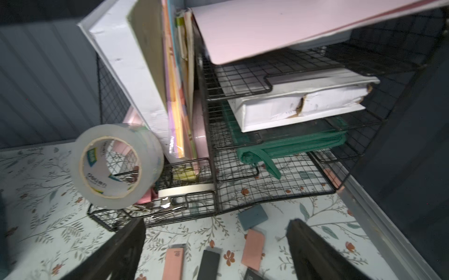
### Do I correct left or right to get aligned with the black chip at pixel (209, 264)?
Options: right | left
left

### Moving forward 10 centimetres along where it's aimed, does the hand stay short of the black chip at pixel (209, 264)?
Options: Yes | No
No

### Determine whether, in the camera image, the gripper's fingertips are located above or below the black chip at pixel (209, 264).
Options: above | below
above

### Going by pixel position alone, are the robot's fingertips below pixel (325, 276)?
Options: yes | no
no

